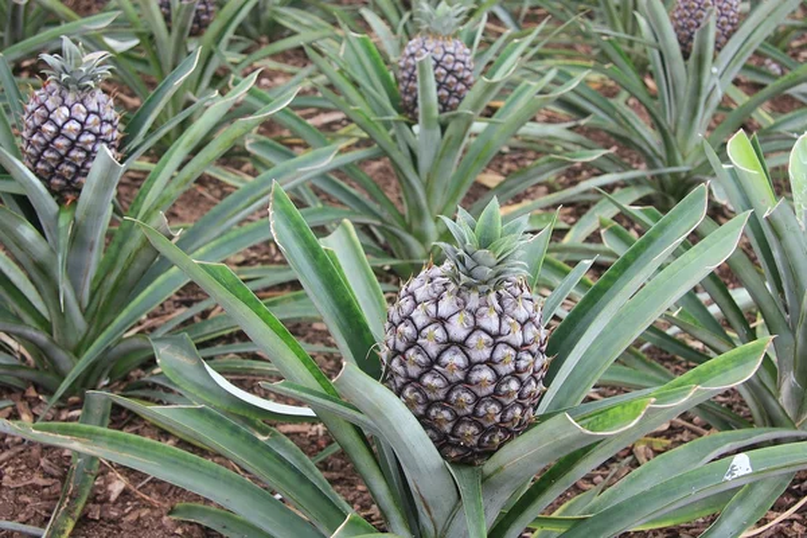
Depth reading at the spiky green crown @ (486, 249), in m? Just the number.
1.116
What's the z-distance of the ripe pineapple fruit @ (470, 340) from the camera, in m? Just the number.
1.130
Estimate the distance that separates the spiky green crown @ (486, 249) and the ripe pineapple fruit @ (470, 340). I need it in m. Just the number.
0.074
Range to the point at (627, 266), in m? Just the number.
1.245
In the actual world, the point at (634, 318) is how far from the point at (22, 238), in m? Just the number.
0.637
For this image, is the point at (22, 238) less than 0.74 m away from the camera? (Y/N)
N
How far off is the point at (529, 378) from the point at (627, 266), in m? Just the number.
0.156
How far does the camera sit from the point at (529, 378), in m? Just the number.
1.158
